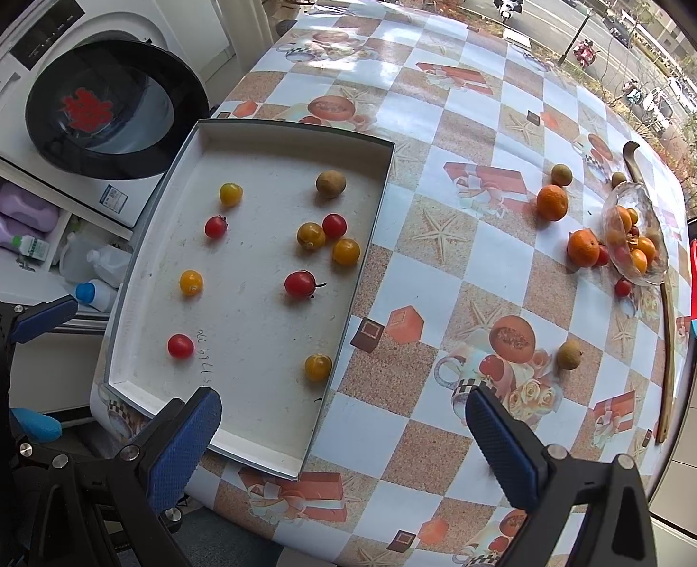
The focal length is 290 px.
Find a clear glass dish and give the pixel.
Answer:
(634, 239)

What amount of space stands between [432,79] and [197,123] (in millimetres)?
280

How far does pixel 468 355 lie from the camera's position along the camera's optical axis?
0.754ft

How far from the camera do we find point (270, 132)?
25.5 cm

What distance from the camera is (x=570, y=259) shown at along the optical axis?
244 mm

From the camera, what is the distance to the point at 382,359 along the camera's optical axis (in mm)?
232

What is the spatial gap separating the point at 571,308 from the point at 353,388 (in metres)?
0.23

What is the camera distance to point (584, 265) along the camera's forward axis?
8.89 inches

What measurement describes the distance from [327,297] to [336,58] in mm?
317

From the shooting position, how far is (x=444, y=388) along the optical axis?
0.740 ft

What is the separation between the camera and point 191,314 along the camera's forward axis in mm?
237

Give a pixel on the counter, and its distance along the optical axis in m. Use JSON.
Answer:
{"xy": [421, 291], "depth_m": 0.242}

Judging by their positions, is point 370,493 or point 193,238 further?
point 193,238

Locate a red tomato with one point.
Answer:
(623, 288)

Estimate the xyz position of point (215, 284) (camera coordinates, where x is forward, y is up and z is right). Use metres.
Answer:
(0.242, 0.000, -0.119)

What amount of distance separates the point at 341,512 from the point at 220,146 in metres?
0.39

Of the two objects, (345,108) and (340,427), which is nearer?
(340,427)

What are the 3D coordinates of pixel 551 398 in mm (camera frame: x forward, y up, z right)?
(218, -107, 200)

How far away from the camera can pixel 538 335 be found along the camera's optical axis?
0.757ft
